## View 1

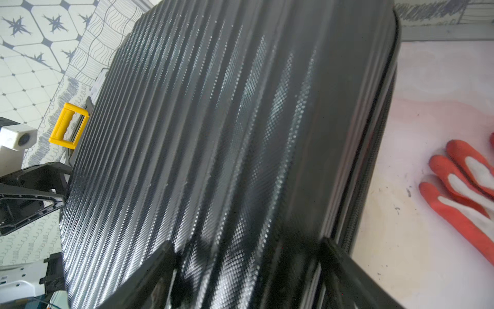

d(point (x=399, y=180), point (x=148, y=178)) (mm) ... 278
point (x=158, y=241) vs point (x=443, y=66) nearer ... point (x=158, y=241)
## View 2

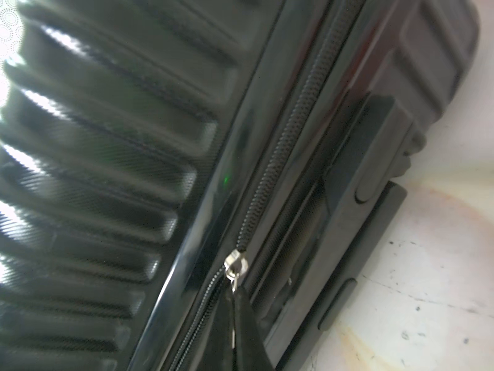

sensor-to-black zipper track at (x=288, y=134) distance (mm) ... 85
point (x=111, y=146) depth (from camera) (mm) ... 72
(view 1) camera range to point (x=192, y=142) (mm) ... 116
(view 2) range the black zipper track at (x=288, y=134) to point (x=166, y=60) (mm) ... 51
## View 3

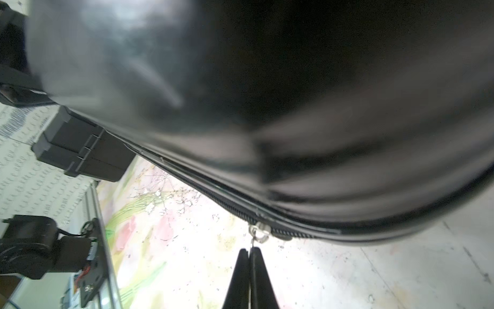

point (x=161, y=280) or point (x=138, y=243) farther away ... point (x=138, y=243)
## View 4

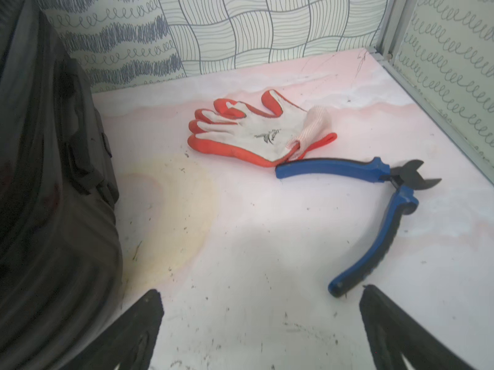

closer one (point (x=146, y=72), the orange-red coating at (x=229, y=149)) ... orange-red coating at (x=229, y=149)
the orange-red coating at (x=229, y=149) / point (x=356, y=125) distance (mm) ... 163
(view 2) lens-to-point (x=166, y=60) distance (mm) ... 68
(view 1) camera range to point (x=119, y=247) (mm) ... 145
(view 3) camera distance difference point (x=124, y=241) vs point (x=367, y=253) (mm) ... 218
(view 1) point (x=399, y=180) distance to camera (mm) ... 212
